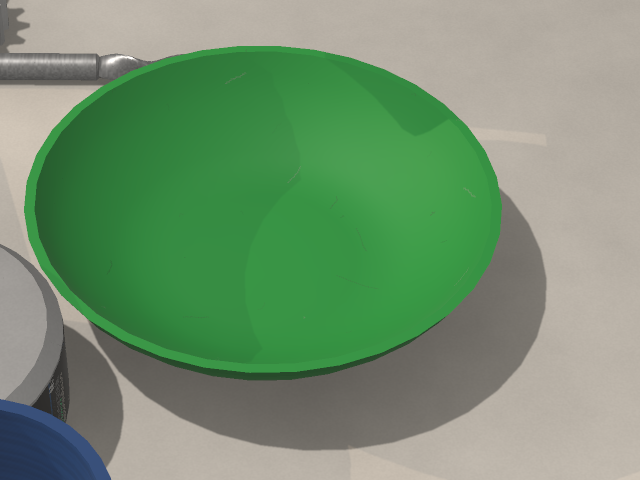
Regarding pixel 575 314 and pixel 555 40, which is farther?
pixel 555 40

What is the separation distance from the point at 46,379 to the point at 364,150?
14.5 cm

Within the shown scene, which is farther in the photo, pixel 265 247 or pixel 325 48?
pixel 325 48

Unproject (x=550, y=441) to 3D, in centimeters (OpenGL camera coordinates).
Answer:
(6.4, -5.6, -49.3)

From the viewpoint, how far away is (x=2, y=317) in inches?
18.58

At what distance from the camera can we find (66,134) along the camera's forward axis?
1.754ft

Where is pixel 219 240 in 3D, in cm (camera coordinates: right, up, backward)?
(-3.1, 0.0, -54.0)

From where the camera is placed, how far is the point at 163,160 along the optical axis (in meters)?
0.56

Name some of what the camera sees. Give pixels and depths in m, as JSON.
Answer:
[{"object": "bowl", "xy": [263, 211], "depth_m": 0.549}]

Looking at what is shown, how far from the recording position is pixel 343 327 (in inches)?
20.31

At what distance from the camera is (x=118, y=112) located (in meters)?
0.55

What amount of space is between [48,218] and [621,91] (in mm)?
206

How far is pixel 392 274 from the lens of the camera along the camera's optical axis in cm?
53.0

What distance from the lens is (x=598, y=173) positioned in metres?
0.57

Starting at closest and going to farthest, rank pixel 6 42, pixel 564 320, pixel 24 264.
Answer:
pixel 24 264, pixel 564 320, pixel 6 42

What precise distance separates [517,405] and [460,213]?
63 millimetres

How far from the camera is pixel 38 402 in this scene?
18.09 inches
